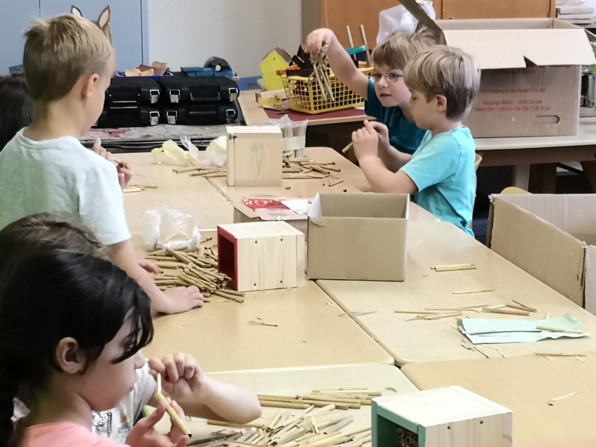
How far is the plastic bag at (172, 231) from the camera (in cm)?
325.6
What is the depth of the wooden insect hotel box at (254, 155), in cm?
400.4
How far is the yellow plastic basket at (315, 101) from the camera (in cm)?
498.4
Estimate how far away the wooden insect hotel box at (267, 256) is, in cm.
290.0
